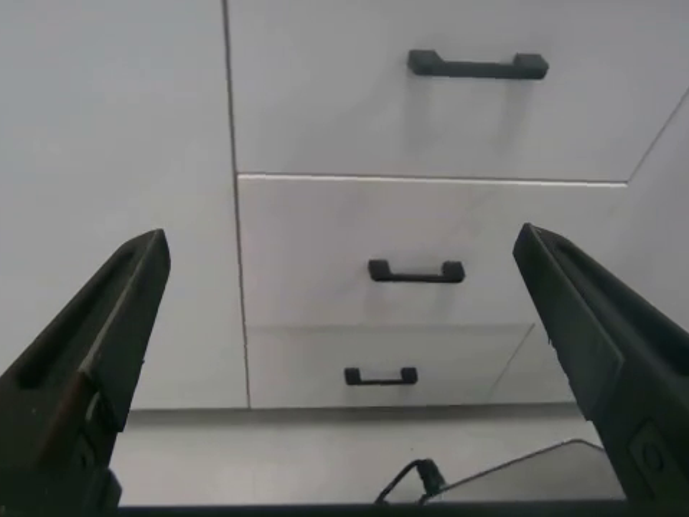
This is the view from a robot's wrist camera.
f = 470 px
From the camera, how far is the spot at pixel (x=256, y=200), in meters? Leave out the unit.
0.421
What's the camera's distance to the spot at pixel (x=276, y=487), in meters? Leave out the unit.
0.693
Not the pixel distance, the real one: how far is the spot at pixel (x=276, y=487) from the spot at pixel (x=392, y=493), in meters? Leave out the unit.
0.178
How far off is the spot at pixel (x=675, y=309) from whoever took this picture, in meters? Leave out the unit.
0.624
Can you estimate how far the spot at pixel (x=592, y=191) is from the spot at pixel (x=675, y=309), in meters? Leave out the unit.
0.274
